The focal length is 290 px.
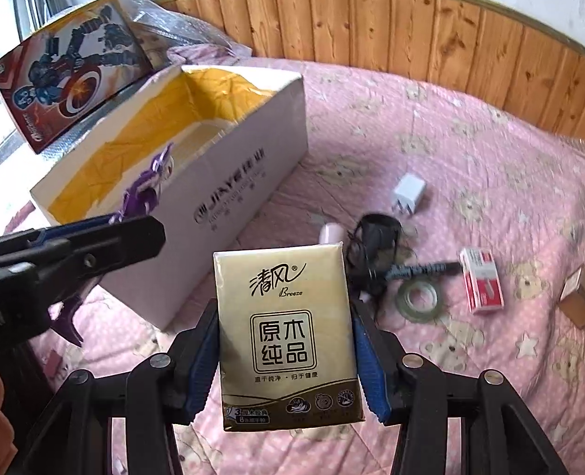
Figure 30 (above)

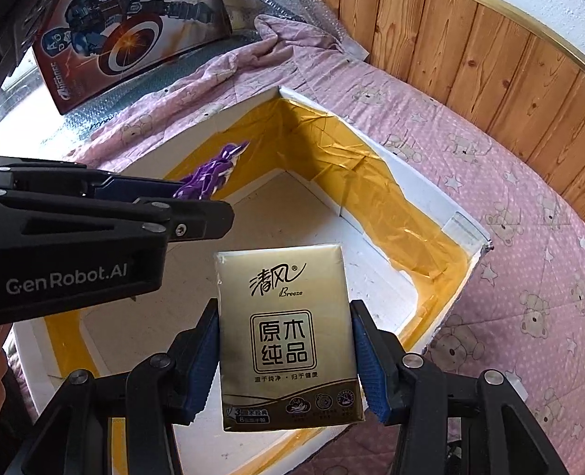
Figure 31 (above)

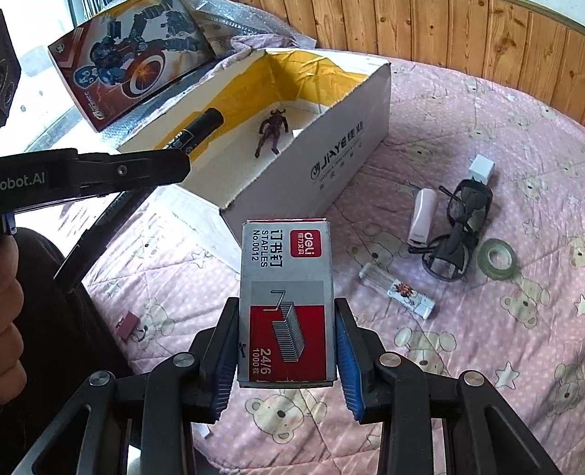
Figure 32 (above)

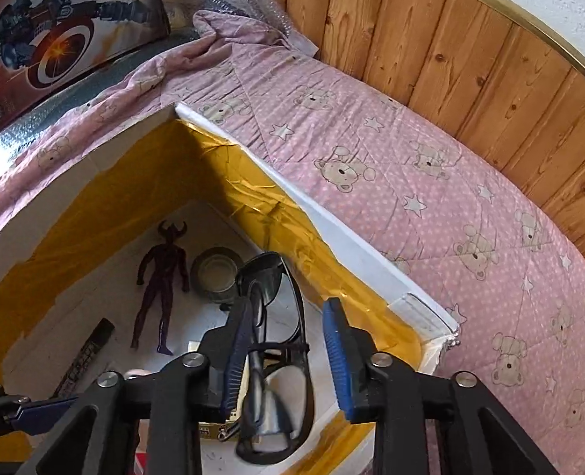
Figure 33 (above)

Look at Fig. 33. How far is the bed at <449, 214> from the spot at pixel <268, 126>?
240 mm
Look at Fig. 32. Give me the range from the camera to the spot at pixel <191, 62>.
724 mm
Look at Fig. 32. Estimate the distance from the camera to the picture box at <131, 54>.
597 mm
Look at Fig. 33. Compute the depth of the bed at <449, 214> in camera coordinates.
297 mm
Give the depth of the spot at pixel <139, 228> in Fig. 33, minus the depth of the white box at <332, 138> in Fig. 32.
-43 mm
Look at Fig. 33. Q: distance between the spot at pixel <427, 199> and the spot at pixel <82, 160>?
332 mm
